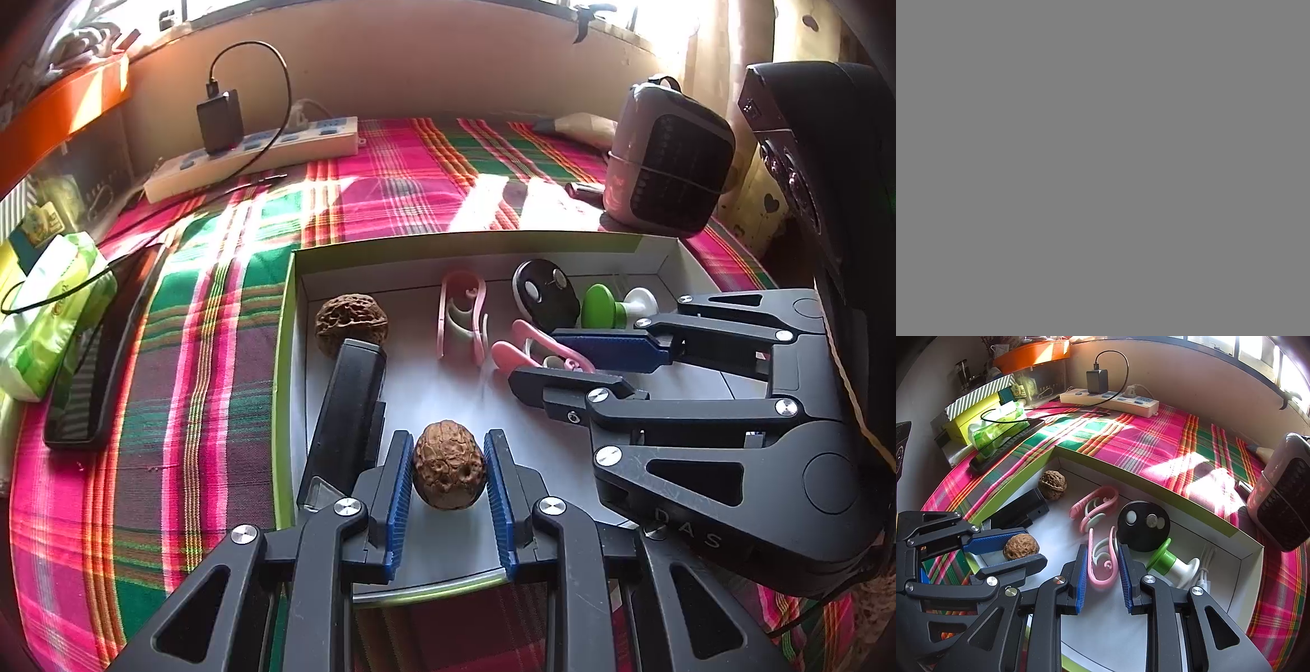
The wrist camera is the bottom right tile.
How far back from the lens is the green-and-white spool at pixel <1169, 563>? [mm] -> 96 mm from the camera.
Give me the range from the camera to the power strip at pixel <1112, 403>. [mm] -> Approximately 293 mm.
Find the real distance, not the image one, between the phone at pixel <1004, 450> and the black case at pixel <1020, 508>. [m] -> Best guess: 0.162 m.
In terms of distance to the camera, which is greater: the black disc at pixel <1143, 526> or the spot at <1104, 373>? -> The spot at <1104, 373> lies farther out.
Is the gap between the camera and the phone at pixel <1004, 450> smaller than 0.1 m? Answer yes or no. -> No
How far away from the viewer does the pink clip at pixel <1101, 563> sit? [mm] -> About 114 mm from the camera.
